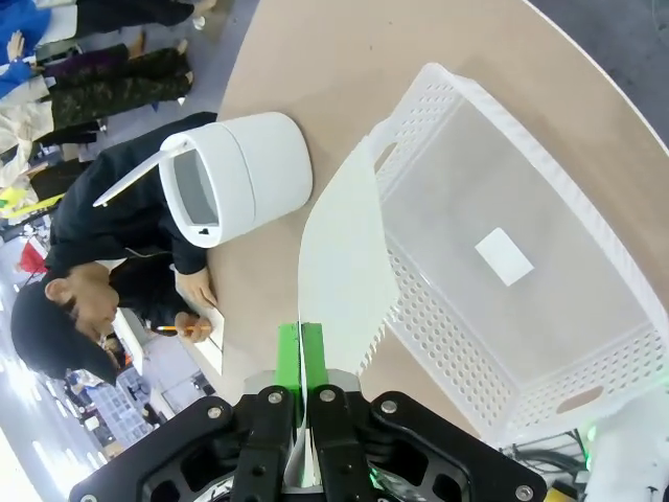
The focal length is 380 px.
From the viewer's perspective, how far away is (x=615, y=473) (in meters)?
0.299

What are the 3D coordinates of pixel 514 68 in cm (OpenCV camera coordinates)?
(14.4, -15.4, 25.4)

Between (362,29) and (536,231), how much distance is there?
0.251 m

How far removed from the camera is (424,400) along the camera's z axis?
0.484 meters

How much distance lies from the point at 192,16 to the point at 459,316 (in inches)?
84.80

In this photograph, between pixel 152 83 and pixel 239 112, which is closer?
pixel 239 112

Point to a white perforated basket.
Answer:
(585,242)

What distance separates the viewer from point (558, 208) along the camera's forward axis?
27.6 centimetres

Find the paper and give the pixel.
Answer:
[339,261]

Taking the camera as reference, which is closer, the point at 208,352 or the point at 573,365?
the point at 573,365

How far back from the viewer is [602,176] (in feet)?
0.792

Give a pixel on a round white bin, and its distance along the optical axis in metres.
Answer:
[261, 167], 0.392 metres

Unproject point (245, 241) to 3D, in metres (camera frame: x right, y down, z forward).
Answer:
(-0.149, -0.032, 0.618)

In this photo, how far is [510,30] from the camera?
0.241 metres

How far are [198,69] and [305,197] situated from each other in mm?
2001

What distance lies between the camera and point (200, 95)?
2.058 meters

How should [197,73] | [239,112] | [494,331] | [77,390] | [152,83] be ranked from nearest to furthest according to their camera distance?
[494,331], [239,112], [152,83], [197,73], [77,390]

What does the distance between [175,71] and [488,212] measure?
7.343 ft

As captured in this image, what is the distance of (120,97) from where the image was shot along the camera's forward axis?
5.668ft

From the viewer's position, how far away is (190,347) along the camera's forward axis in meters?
1.095

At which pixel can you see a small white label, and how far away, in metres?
(504, 255), 0.328 metres
